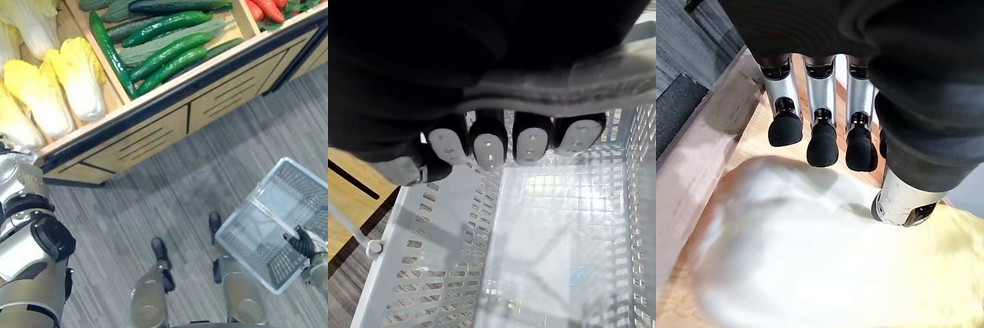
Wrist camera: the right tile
- Next: depth of the shelf at (x=663, y=213) minus depth of the spot at (x=929, y=26). Use m.
- 0.051 m
- Next: depth of the spot at (x=678, y=18) minus depth of the spot at (x=930, y=157). Use m.
- 0.703 m
- Next: depth of the spot at (x=687, y=139) minus depth of the spot at (x=965, y=167). Use m.
- 0.041 m
- Next: depth of the spot at (x=758, y=288) minus depth of the spot at (x=955, y=156). Use m.
- 0.060 m
